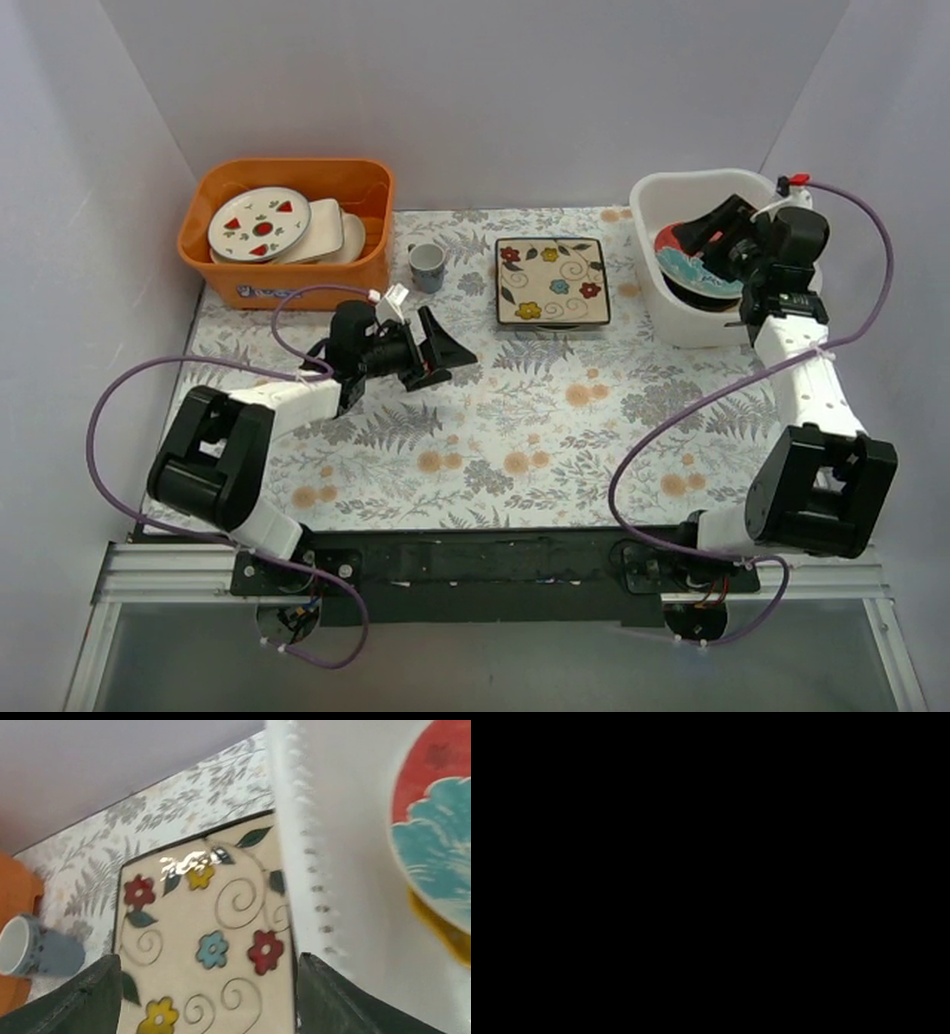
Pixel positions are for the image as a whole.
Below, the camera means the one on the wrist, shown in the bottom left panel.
Q: The yellow plate @ <463, 951> left of the gripper? (yes/no)
A: no
Q: Along the gripper's pointing direction, how far is the fingertip plane from the yellow plate @ <463, 951> in centimetres? Round it. Tell me briefly.
A: Approximately 10 centimeters.
